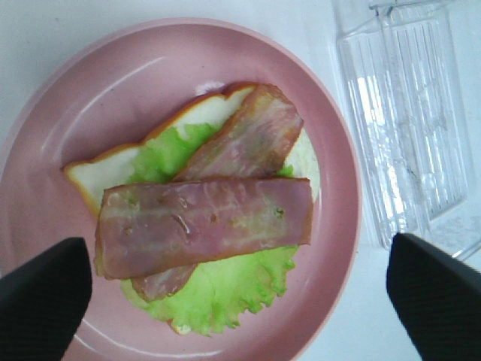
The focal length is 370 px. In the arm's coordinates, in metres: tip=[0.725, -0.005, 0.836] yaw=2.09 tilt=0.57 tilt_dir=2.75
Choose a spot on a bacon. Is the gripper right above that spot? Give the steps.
Bacon: pixel (155, 229)
Spot straight below the gripper: (172, 224)
Offset right in the image ≈ -0.008 m
Offset up in the image ≈ -0.001 m
Image right, in the arm's axes = (cos(yaw), sin(yaw)) = (cos(2.09), sin(2.09)) = (-0.496, 0.868)
Image up, in the arm's axes = (-sin(yaw), cos(yaw)) = (-0.868, -0.496)
Move = offset right × image right + offset up × image up = -0.008 × (-0.496, 0.868) + (-0.001) × (-0.868, -0.496) = (0.005, -0.006) m
Target = tip + move = (0.725, -0.005) + (0.005, -0.006) = (0.730, -0.011) m
Distance to move = √(0.005² + (-0.006)²) = 0.008 m
Lined up (within 0.02 m)? 0.008 < 0.02, so yes
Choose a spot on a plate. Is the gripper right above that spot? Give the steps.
Plate: pixel (114, 92)
Spot straight below the gripper: (172, 224)
Offset right in the image ≈ -0.022 m
Offset up in the image ≈ 0.066 m
Image right, in the arm's axes = (cos(yaw), sin(yaw)) = (cos(2.09), sin(2.09)) = (-0.496, 0.868)
Image up, in the arm's axes = (-sin(yaw), cos(yaw)) = (-0.868, -0.496)
Move = offset right × image right + offset up × image up = -0.022 × (-0.496, 0.868) + 0.066 × (-0.868, -0.496) = (-0.046, -0.052) m
Target = tip + move = (0.725, -0.005) + (-0.046, -0.052) = (0.679, -0.057) m
Distance to move = √((-0.046)² + (-0.052)²) = 0.069 m
Lined up (within 0.02 m)? 0.069 ≥ 0.02, so no
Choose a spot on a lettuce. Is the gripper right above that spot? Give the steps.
Lettuce: pixel (226, 287)
Spot straight below the gripper: (172, 224)
Offset right in the image ≈ 0.036 m
Offset up in the image ≈ -0.040 m
Image right, in the arm's axes = (cos(yaw), sin(yaw)) = (cos(2.09), sin(2.09)) = (-0.496, 0.868)
Image up, in the arm's axes = (-sin(yaw), cos(yaw)) = (-0.868, -0.496)
Move = offset right × image right + offset up × image up = 0.036 × (-0.496, 0.868) + (-0.040) × (-0.868, -0.496) = (0.017, 0.051) m
Target = tip + move = (0.725, -0.005) + (0.017, 0.051) = (0.742, 0.046) m
Distance to move = √(0.017² + 0.051²) = 0.054 m
Lined up (within 0.02 m)? 0.054 ≥ 0.02, so no
